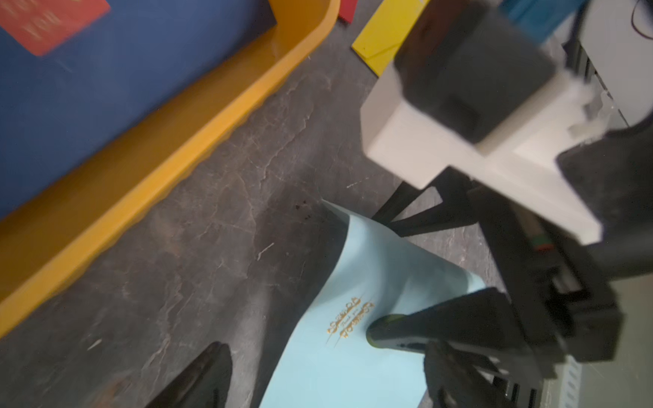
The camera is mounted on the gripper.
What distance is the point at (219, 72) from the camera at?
Approximately 16.1 cm
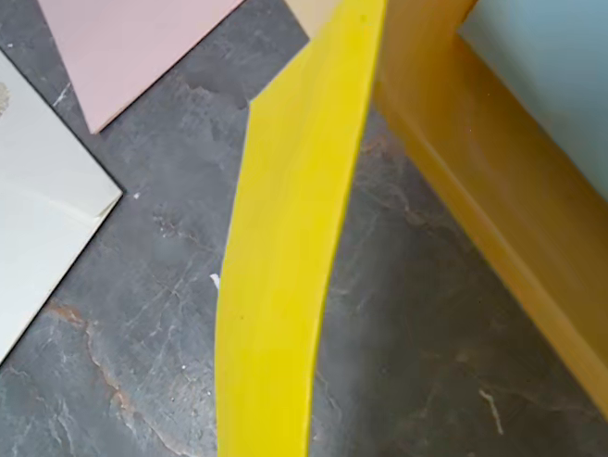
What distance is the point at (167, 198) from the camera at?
Approximately 28.3 cm
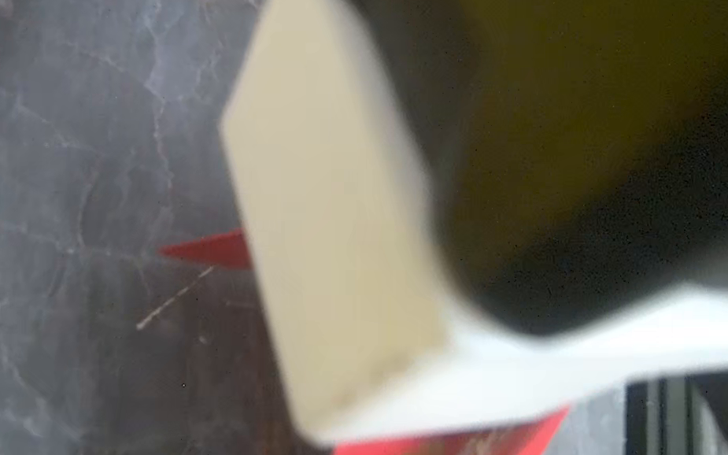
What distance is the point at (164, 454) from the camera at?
Approximately 11.9 cm
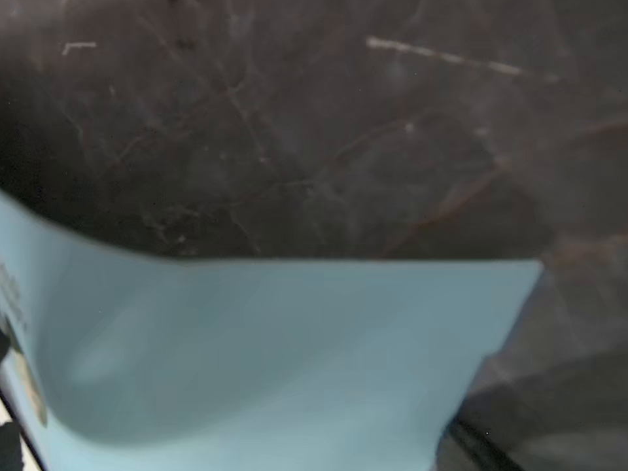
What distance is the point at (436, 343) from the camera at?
Approximately 9.8 cm
